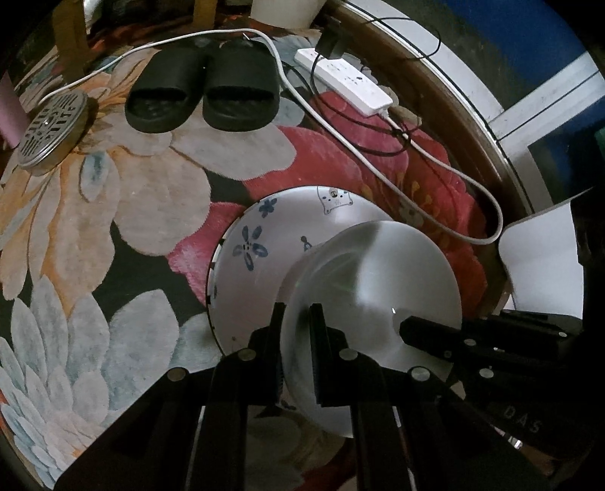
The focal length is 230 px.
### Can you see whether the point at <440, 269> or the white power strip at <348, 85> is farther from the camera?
white power strip at <348, 85>

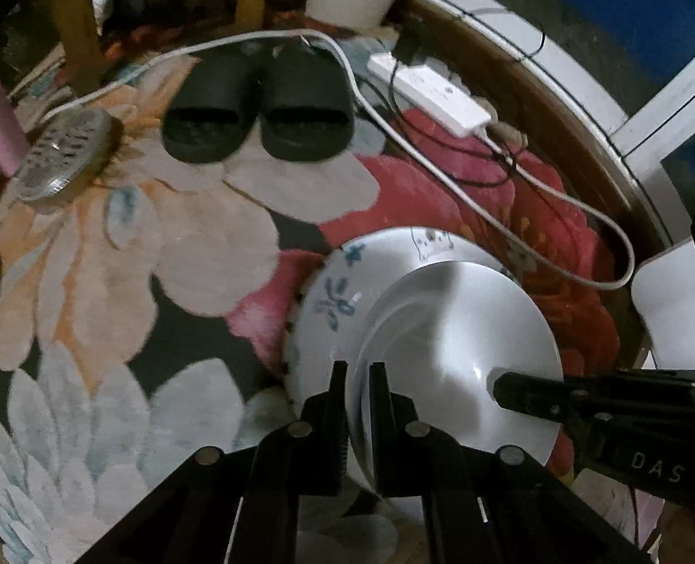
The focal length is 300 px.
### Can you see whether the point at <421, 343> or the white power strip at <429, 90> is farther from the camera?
white power strip at <429, 90>

